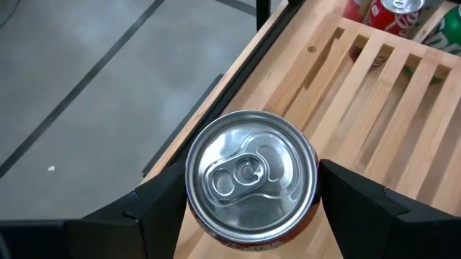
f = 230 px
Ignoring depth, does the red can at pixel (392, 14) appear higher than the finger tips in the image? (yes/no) yes
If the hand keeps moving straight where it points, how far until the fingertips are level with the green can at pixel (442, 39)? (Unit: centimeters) 25.5 centimeters
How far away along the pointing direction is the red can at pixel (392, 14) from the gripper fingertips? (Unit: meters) 0.252 meters
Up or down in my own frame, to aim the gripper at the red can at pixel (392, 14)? up
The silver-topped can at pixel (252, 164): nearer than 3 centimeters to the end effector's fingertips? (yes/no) yes
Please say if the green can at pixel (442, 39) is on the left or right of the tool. right
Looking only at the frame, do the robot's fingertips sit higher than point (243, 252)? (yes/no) yes
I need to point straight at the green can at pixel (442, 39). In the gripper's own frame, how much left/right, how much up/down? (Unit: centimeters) right by 28.6 centimeters and up by 6.6 centimeters
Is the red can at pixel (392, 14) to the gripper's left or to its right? right
